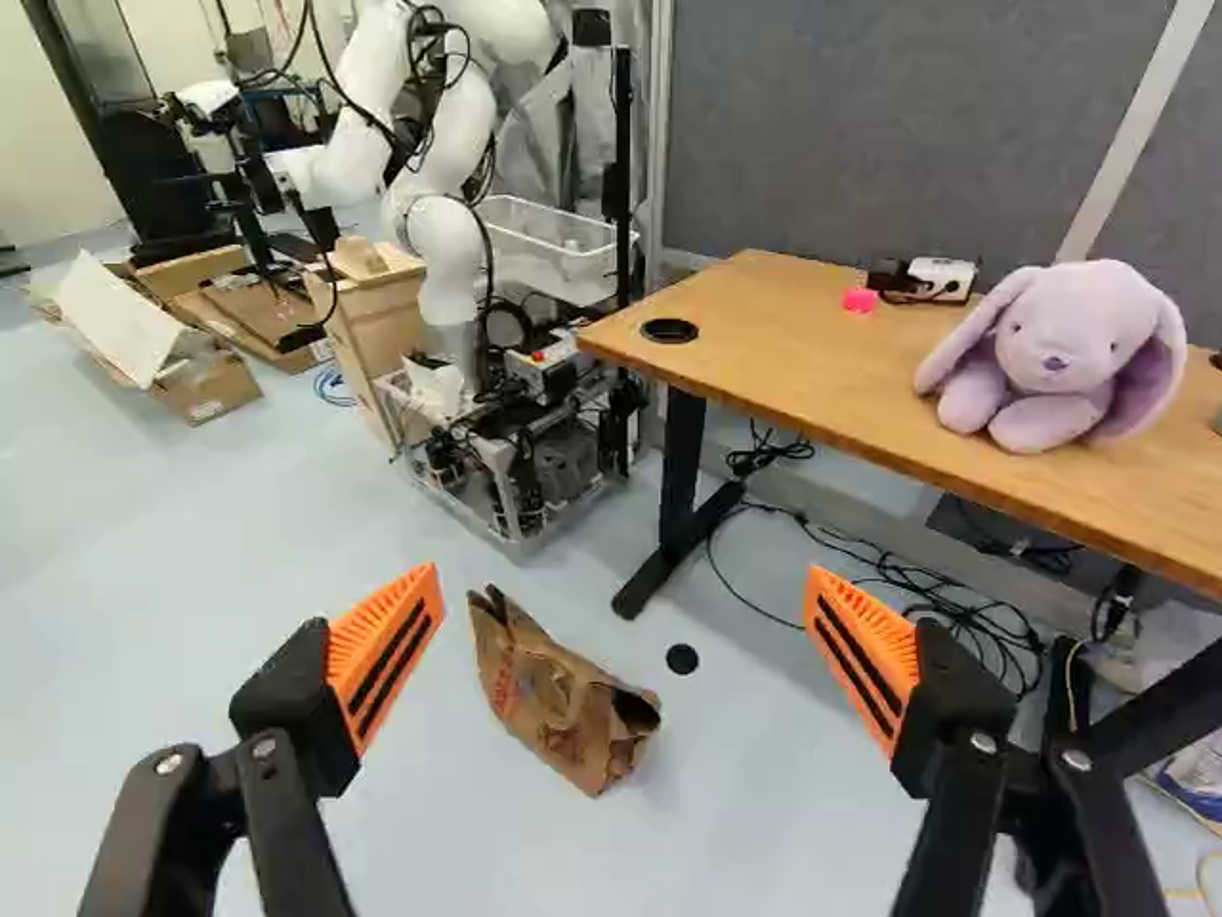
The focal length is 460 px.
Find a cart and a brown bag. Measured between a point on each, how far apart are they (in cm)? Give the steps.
Cart: at (506, 469), depth: about 99.1 cm
Brown bag: at (556, 698), depth: about 76.0 cm
Offset across the image: about 41.1 cm
Depth offset = 99.1 - 76.0 = 23.1 cm
Straight-line distance = sqrt(offset across the image^2 + depth offset^2) = sqrt(41.1^2 + 23.1^2) = 47.1 cm
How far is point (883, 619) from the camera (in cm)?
14.1
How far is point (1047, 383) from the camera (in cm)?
42.2
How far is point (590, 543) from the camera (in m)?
1.279
